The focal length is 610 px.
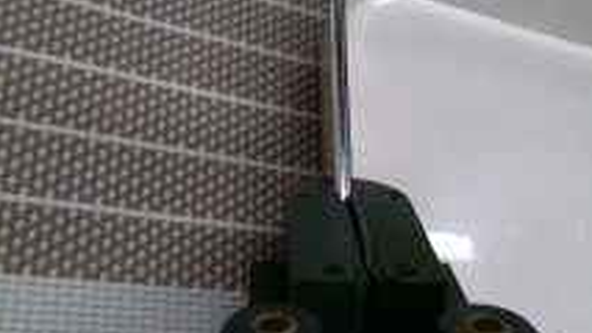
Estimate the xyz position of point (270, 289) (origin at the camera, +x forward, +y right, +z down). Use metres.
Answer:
(0.082, -0.003, 0.017)

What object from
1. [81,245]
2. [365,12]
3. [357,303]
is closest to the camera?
[357,303]

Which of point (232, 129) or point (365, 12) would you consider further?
point (365, 12)

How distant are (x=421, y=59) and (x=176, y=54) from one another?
0.06m

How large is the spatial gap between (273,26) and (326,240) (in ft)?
0.21

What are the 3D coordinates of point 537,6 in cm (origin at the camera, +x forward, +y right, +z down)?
(16.7, 6.6, -4.3)

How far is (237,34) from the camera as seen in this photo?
0.13 m

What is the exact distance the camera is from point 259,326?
69 millimetres

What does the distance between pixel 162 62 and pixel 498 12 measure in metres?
0.10

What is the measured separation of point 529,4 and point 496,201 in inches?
2.35

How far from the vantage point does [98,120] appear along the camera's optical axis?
10.6 cm

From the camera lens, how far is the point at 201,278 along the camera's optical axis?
10.6 centimetres

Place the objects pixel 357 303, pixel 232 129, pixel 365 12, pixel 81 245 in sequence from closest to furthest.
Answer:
1. pixel 357 303
2. pixel 81 245
3. pixel 232 129
4. pixel 365 12

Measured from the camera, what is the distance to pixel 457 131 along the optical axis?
14.2 cm

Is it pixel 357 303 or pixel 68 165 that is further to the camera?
pixel 68 165

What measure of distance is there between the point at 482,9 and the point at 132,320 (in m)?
0.12

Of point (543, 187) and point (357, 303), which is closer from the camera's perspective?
point (357, 303)

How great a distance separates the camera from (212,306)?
0.10 meters

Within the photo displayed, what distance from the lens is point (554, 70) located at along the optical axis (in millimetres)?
172

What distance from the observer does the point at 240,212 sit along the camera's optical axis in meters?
0.11

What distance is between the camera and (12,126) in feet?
0.33

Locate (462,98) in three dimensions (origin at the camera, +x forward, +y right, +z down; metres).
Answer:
(0.148, 0.040, -0.016)

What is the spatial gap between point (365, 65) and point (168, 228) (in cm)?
5.7
